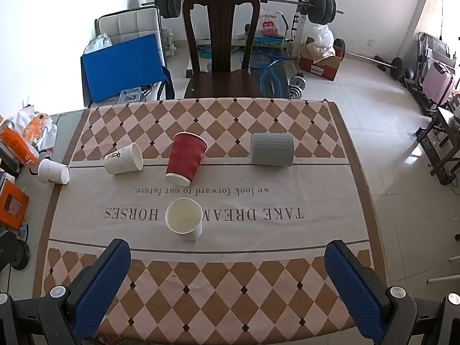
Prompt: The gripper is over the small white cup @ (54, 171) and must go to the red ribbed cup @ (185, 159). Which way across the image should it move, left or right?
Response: Right.

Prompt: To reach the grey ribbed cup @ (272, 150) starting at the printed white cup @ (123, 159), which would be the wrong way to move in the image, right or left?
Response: Left.

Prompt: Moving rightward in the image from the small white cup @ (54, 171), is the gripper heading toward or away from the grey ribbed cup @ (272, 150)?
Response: Toward.

